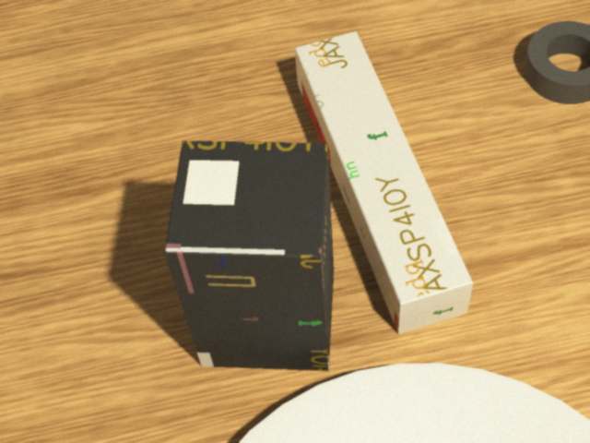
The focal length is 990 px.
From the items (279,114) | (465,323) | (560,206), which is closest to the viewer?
(465,323)

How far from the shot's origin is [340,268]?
0.596 meters

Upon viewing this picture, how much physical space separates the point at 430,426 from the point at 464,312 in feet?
0.249

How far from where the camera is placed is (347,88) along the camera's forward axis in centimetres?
62.2

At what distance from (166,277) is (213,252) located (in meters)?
0.150

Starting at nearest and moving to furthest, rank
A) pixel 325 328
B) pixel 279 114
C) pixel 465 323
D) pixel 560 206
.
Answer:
pixel 325 328, pixel 465 323, pixel 560 206, pixel 279 114

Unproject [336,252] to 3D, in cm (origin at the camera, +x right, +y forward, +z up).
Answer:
(2.5, 60.2, -1.9)

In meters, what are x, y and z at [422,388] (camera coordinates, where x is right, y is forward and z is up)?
(0.069, 0.534, -0.089)

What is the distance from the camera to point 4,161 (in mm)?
654

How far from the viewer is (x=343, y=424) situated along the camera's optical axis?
0.530 metres

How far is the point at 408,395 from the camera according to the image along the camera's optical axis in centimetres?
53.4

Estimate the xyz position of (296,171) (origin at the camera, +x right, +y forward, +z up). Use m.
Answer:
(0.001, 0.479, 0.024)

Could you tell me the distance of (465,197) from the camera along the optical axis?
24.34 inches

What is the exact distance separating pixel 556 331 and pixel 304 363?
0.145m

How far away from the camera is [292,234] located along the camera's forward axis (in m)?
0.460

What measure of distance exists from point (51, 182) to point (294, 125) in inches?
6.39

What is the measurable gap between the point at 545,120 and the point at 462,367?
0.196 metres

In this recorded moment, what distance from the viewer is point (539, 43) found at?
656 mm

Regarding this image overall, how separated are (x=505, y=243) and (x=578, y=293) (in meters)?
0.052

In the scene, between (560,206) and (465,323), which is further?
(560,206)

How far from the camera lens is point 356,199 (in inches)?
22.84

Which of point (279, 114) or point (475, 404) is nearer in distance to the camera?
point (475, 404)
